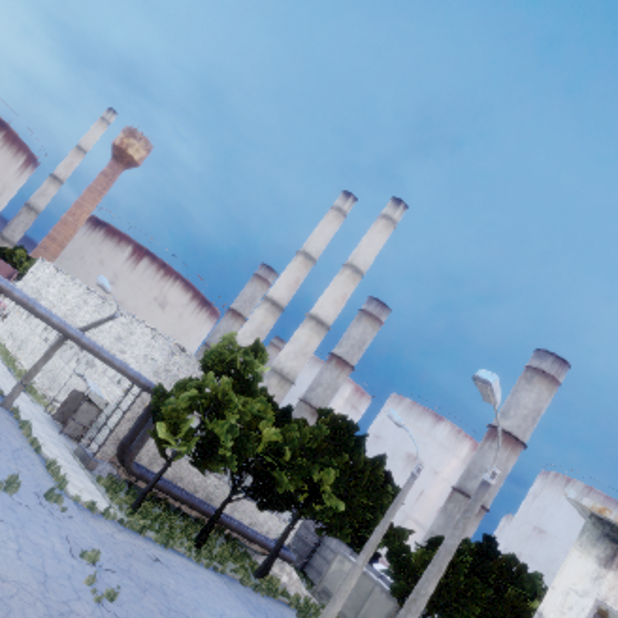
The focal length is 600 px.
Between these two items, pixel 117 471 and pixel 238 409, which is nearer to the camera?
pixel 238 409

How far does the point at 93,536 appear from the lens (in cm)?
2148

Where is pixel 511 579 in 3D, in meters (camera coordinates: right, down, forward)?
(12.34, 17.00, 41.23)

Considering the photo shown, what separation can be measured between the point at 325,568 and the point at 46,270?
109 ft

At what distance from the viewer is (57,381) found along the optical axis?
38.7 m

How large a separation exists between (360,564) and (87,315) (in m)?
27.4

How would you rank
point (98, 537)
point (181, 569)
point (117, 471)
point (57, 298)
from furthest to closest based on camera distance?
point (57, 298) > point (117, 471) > point (181, 569) > point (98, 537)

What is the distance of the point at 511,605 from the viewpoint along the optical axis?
38784 mm

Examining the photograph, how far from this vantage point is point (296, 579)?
38.6 metres

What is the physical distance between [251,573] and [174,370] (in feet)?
40.1

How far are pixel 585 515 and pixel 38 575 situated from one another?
1524 centimetres

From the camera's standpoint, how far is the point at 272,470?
1153 inches

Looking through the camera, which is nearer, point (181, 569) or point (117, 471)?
point (181, 569)

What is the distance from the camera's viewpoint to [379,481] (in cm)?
3542

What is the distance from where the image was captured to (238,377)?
29.0 meters

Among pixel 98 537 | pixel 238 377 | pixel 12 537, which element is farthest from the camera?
pixel 238 377

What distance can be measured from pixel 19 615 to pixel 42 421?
837 inches

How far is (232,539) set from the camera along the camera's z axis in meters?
38.8

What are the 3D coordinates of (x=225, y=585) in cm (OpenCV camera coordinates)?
(-414, 1274, 2832)

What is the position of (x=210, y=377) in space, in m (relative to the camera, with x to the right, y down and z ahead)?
(-5.04, 3.29, 29.14)

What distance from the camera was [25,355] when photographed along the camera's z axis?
142 ft

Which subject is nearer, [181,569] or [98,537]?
[98,537]

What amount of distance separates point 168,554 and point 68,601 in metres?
11.1
